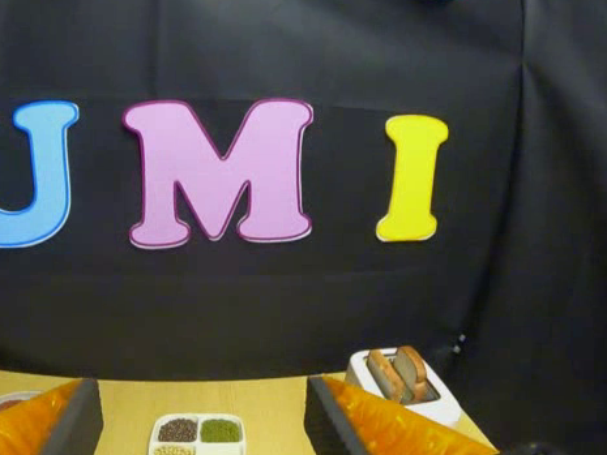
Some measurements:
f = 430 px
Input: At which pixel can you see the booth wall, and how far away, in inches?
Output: (197, 307), 34 inches
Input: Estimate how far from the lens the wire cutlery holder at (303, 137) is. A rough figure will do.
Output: I can't answer that: there isn't a wire cutlery holder in the photo.
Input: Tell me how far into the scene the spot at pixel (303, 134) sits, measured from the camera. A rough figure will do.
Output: Its depth is about 32 inches.
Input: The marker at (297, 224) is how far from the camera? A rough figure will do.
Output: I'd need a view that shows the marker, and this one doesn't.
